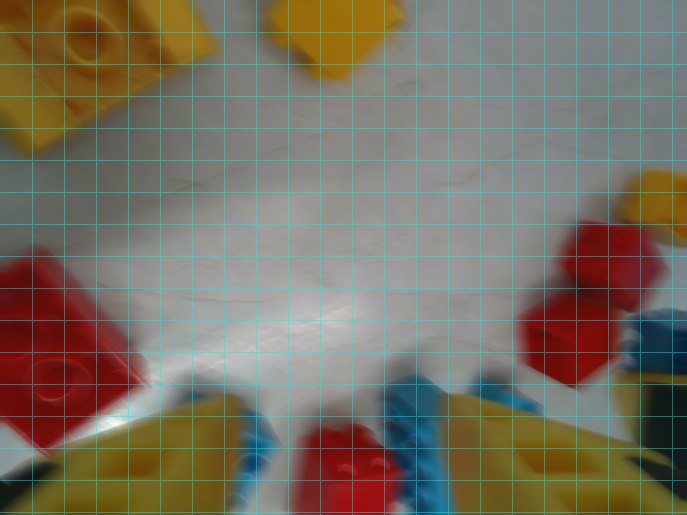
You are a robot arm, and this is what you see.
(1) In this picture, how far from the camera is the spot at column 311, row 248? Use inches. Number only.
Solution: 6.5
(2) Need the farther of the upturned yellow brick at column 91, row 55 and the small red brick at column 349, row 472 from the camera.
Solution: small red brick
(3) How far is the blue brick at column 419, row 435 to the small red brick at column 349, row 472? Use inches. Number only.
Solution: 1.3
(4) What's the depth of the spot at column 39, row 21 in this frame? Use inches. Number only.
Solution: 3.9
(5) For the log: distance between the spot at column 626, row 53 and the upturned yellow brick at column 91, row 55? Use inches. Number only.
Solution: 10.0
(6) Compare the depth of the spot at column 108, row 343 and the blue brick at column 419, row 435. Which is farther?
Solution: blue brick at column 419, row 435
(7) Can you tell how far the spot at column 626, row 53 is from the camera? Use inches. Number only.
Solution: 8.8
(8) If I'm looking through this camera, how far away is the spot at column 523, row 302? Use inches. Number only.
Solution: 9.1
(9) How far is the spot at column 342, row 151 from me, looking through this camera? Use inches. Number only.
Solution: 6.4
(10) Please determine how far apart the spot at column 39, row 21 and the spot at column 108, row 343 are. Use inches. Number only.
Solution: 3.3
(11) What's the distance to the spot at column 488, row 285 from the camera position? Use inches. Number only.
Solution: 8.5
